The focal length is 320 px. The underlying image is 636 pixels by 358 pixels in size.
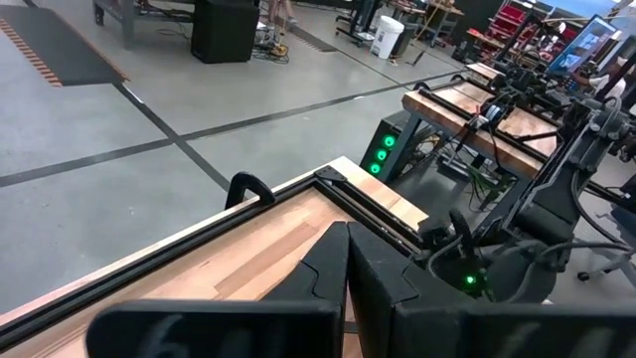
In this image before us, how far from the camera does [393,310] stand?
60mm

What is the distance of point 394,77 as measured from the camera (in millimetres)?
5005

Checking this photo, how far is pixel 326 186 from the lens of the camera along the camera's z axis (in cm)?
73.2

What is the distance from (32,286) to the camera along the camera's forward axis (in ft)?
3.885

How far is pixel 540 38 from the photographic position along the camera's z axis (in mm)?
2595

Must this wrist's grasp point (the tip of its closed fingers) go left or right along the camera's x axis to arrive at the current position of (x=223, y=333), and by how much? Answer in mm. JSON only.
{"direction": "left", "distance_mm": 21}

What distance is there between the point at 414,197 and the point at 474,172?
0.512m

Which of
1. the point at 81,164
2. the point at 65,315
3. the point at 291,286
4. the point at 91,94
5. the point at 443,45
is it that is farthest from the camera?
the point at 443,45

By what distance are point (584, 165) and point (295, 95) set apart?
3.055 metres

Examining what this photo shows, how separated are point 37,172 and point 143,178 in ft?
1.549

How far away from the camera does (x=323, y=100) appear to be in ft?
11.212

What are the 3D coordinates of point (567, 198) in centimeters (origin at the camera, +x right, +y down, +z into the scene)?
(33.0, 2.2, 42.3)

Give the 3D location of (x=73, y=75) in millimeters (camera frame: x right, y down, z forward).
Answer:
(-1835, -791, 2362)

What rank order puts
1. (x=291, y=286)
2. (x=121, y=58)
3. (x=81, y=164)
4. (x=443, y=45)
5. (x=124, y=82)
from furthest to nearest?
(x=443, y=45) > (x=121, y=58) > (x=124, y=82) > (x=81, y=164) > (x=291, y=286)

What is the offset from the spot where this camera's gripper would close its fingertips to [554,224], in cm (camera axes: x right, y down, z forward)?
(28.9, 3.5, 29.7)

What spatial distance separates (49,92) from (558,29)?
3723mm

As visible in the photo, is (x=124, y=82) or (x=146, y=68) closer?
(x=124, y=82)

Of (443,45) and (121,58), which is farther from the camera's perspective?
(443,45)

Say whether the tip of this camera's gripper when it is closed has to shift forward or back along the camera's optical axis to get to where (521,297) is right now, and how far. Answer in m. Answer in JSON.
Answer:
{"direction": "forward", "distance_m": 0.237}

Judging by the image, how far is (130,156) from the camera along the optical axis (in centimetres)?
187.7

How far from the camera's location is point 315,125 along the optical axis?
9.586 ft

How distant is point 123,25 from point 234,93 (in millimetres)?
1234

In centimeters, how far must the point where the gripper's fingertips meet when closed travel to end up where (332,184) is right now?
63.5

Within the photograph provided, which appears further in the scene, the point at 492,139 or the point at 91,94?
the point at 91,94

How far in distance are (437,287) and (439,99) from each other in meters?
1.762

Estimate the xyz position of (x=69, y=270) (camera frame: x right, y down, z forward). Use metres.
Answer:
(-1.000, 0.356, 1.267)

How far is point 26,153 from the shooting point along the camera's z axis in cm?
166.4
